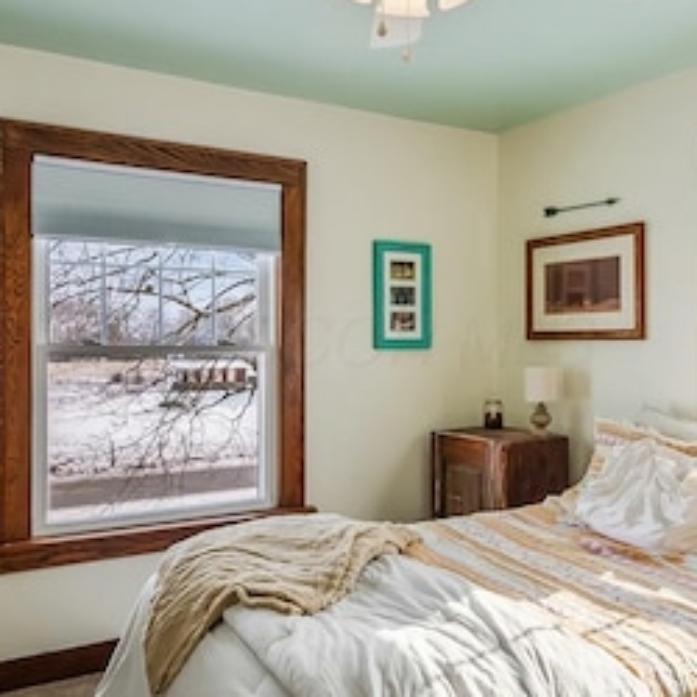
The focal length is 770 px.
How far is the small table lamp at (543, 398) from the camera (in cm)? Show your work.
Opposite edges: (542, 366), (542, 433)
Actual size: about 33.2 cm
Size in the image = 433 - 366 = 67 px
Distance from the camera = focal length * actual size / size in the image = 770 * 33.2 / 67 = 381.6 cm
